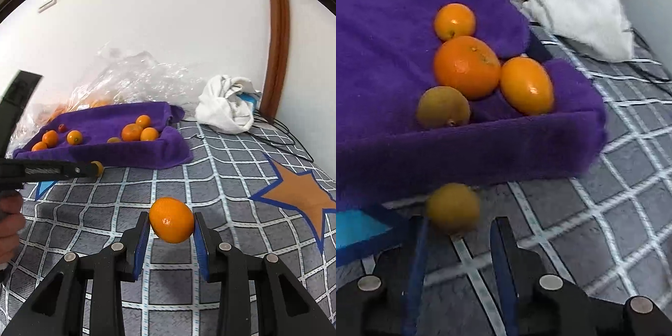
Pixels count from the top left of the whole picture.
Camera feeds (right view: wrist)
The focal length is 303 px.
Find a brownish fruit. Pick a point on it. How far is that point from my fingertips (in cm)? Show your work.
Where the fingertips would meet: pixel (459, 225), depth ≈ 13.1 cm
Brownish fruit: pixel (443, 108), depth ≈ 15.0 cm
Ahead = object depth - fingertip depth = 15.0 - 13.1 = 1.9 cm
Right of the fingertips ≈ -0.8 cm
Down from the fingertips ≈ -5.4 cm
Total distance = √(ahead² + right² + down²) = √(1.9² + (-0.8)² + (-5.4)²) = 5.8 cm
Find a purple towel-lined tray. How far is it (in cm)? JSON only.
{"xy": [345, 152], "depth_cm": 10.5}
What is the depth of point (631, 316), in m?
0.061
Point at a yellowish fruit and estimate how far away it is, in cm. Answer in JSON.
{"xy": [452, 206], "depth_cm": 12.3}
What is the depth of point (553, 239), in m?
0.150
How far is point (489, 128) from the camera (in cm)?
13.3
